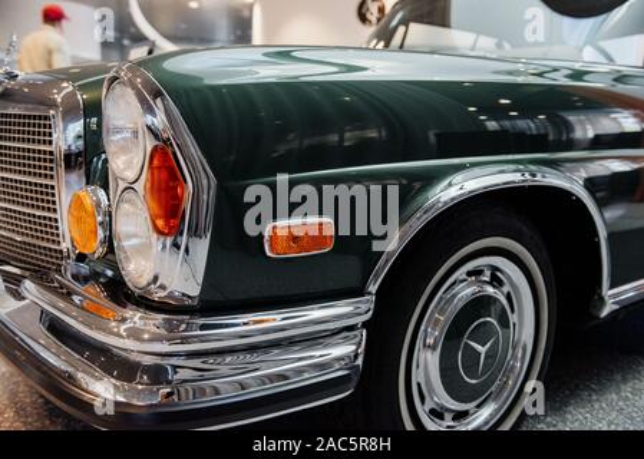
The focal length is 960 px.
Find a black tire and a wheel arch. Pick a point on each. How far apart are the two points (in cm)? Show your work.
Black tire: pixel (409, 310), depth ≈ 199.3 cm
Wheel arch: pixel (512, 195), depth ≈ 219.4 cm
Gap across the image ≈ 35.2 cm
Depth gap = 219.4 − 199.3 = 20.1 cm
Total distance = √(gap across the image² + depth gap²) = √(35.2² + 20.1²) = 40.5 cm
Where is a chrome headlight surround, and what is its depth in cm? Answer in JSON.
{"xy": [198, 195], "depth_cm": 172.9}
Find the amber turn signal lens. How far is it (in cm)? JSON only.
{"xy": [164, 191], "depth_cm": 175.8}
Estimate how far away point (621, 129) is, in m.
2.347
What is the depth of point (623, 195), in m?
2.353
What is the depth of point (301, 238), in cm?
182.8
